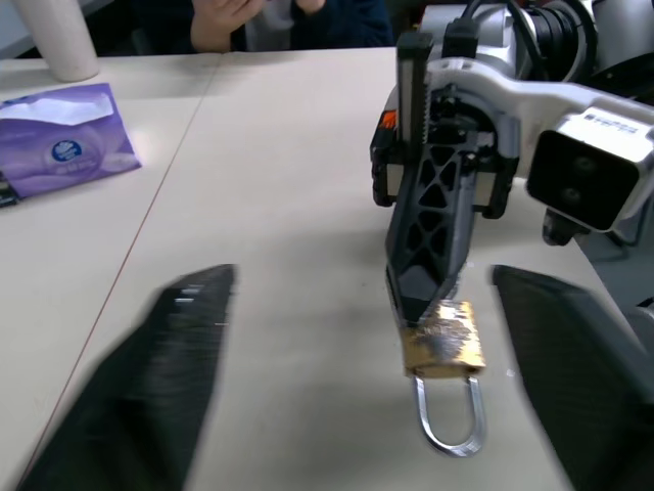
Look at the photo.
Q: Is it more than 8.2 in from the camera to the brass padlock at (440, 341)?
A: no
Q: Which one's further back, the spot at pixel (145, 223) or the spot at pixel (413, 57)?
A: spot at pixel (145, 223)
Q: For this image, determine the depth of the spot at pixel (203, 291). Answer in inches. Leave out the unit.
A: 3.2
Q: What's the range from the camera to the spot at pixel (460, 194) in inches? Leave out the unit.
A: 5.7
Q: How far from the camera would you say the spot at pixel (45, 191) is in inches? Leave out the unit.
A: 15.5
Q: What's the camera's distance to the spot at pixel (520, 356) in inches? Leave out the unit.
A: 3.5
